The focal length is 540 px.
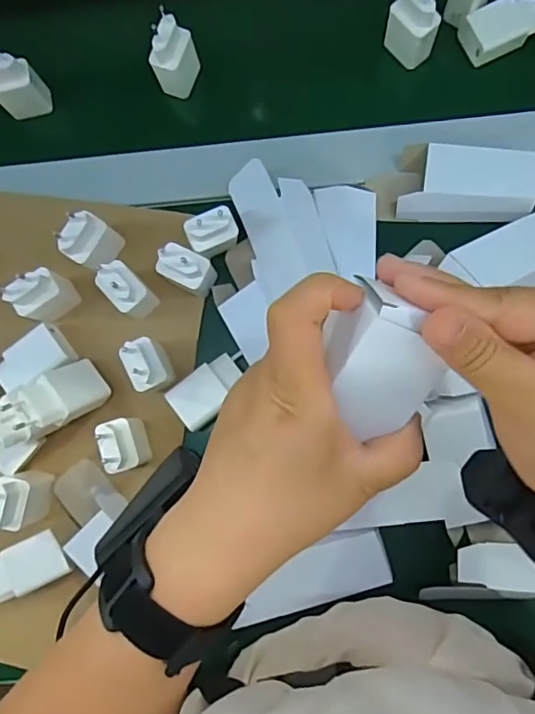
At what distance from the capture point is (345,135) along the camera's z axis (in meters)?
0.483

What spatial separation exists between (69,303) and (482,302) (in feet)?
1.204

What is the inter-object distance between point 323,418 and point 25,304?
316 mm

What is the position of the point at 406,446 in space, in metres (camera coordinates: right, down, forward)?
(0.060, 0.039, 0.231)

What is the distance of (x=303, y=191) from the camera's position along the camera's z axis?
44.4cm

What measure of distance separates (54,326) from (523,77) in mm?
506

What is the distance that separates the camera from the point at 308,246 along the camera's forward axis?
16.51 inches

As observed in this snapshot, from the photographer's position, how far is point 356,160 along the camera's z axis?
18.72 inches

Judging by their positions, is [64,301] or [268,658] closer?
[268,658]

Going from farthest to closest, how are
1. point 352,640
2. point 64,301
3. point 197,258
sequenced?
point 64,301 → point 197,258 → point 352,640

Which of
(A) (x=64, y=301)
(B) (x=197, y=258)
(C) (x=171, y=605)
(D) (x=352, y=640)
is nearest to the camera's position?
(C) (x=171, y=605)

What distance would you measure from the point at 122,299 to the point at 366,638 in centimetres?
29.1

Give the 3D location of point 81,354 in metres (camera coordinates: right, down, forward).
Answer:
(-0.161, -0.002, 0.465)

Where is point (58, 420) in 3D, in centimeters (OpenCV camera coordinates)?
(-16.3, 5.0, 42.0)

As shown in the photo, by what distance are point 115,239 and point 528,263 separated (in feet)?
1.107

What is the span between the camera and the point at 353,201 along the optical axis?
1.407 feet

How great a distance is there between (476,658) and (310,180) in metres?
0.379

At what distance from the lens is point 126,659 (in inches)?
10.51

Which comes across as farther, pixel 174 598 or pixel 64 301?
pixel 64 301

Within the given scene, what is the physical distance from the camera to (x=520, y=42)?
46.6 cm

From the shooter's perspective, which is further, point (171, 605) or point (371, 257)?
point (371, 257)

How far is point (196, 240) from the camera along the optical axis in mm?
423

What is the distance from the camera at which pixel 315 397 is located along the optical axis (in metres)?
0.204
